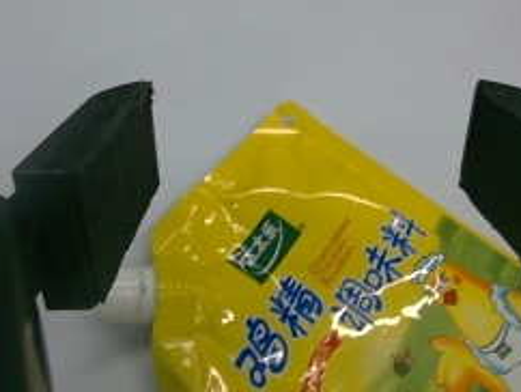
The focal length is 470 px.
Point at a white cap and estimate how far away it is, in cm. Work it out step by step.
Pixel: (128, 309)
Edge pixels: (127, 268), (127, 322)
Span in the image = 322 − 268 = 54 px
True span ≈ 1.9 cm
Distance from the camera = focal length × true span / span in the image = 470 × 1.9 / 54 = 16.5 cm
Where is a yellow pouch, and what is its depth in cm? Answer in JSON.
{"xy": [334, 289], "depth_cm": 20.2}
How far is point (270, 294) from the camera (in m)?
0.197
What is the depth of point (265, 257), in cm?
20.8
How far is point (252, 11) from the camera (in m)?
0.317
